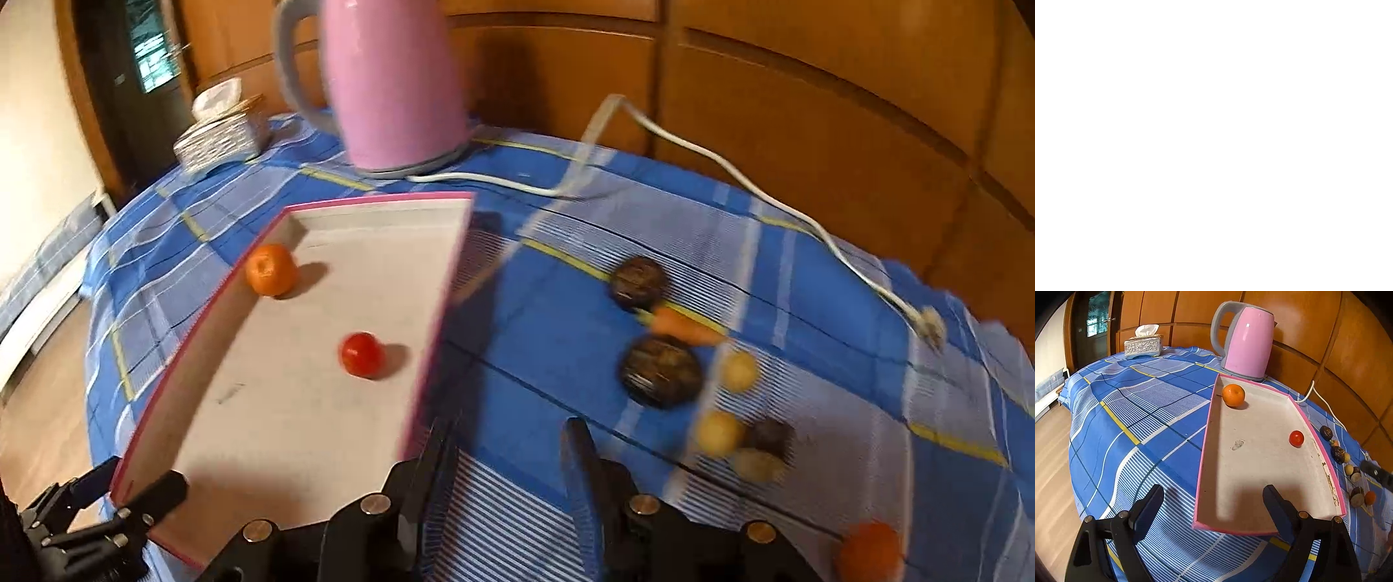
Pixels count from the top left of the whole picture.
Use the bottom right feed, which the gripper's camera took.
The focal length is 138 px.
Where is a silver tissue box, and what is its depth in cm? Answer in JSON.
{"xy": [1143, 346], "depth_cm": 41.1}
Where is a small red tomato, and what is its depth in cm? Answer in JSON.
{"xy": [1296, 438], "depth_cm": 18.9}
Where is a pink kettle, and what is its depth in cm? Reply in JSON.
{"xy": [1247, 340], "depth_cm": 28.1}
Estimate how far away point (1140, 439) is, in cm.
15.8
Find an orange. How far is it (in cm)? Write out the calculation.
Position in the image: (1233, 395)
Edges: (1221, 394), (1245, 397)
Size in pixels = √((1245 − 1221)² + (397 − 394)²) = 24 px
True size ≈ 4.1 cm
Depth = focal length × true size ÷ size in pixels = 138 × 4.1 ÷ 24 = 23.6 cm
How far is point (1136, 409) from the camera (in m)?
0.20
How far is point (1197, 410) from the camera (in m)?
0.22
